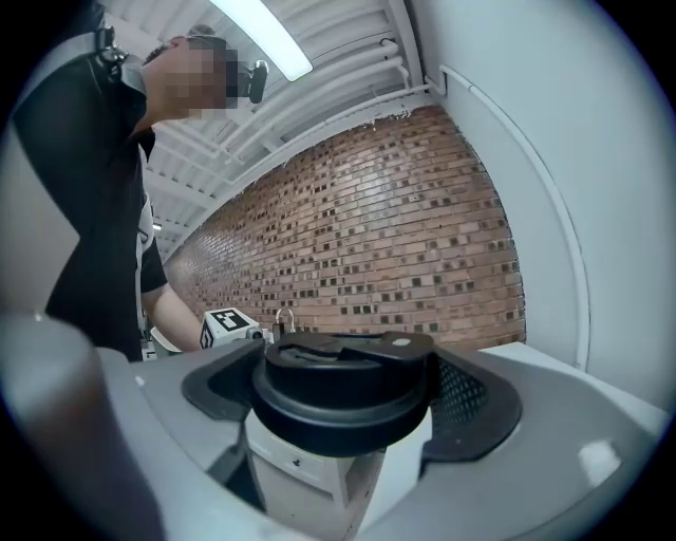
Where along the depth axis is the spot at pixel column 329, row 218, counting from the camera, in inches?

About 41.4 in

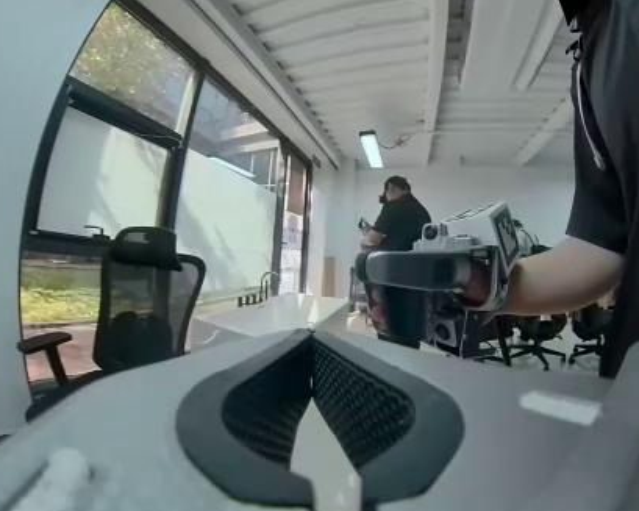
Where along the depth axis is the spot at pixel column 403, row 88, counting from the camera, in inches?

About 83.7 in

